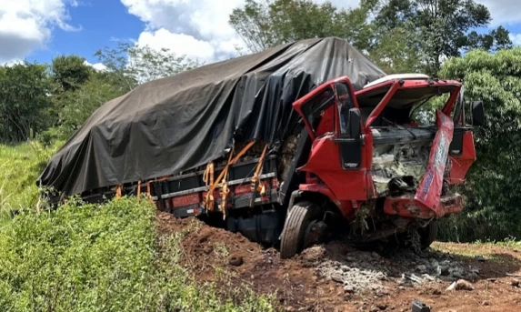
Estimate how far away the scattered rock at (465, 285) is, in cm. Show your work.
Endpoints: (454, 285), (473, 286)
Real size ≈ 19.2 cm
Size in pixels = √((473 - 454)² + (286 - 285)²) = 19 px
Focal length ≈ 520 px
Distance = focal length · real size / size in pixels = 520 · 19.2 / 19 = 525.5 cm
